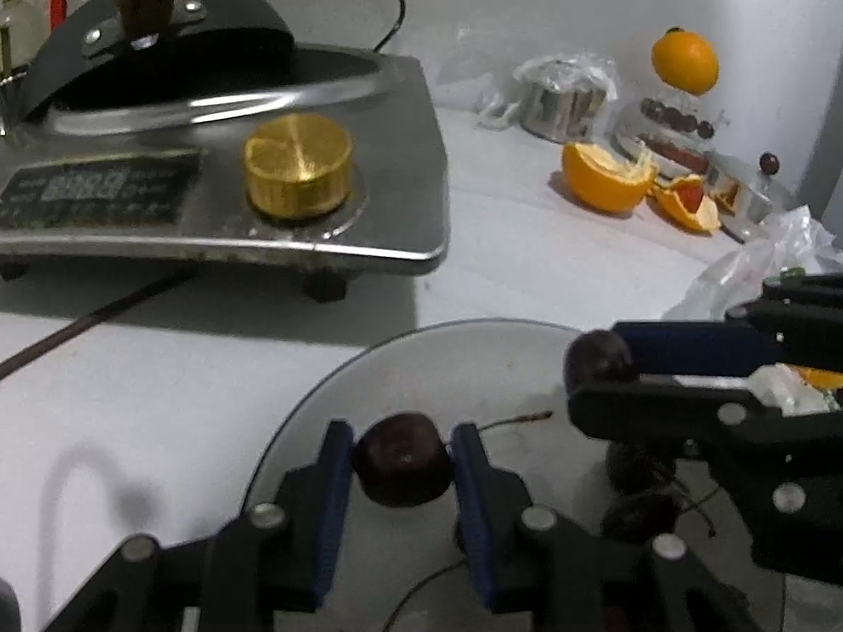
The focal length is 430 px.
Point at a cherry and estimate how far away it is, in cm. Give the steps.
Pixel: (400, 459)
Endpoints: (385, 417), (417, 506)
Span in the image = sqrt((417 - 385)^2 + (506 - 417)^2) = 95 px
True span ≈ 2.6 cm
Distance from the camera = focal length * true span / span in the image = 430 * 2.6 / 95 = 11.8 cm
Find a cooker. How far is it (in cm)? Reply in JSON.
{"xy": [204, 182], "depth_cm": 15.7}
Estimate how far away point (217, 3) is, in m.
0.254
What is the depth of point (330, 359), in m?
0.191
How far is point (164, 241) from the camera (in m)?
0.142
